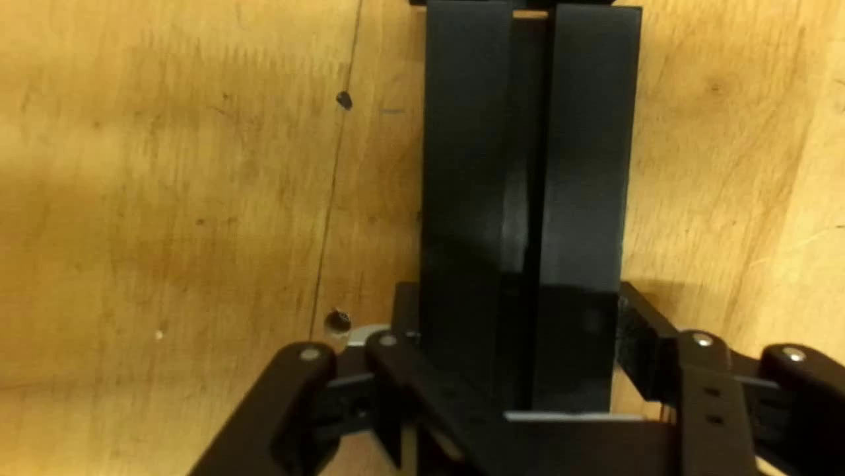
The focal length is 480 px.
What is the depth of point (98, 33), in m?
0.16
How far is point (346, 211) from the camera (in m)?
0.17
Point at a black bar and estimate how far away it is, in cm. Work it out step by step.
Pixel: (597, 30)
Endpoints: (544, 206), (624, 210)
Apparent size = sqrt((624 - 544)^2 + (210 - 206)^2) = 80 px
True size ≈ 2.5 cm
Distance = focal length * true size / apparent size = 480 * 2.5 / 80 = 15.0 cm
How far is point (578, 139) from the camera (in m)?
0.15
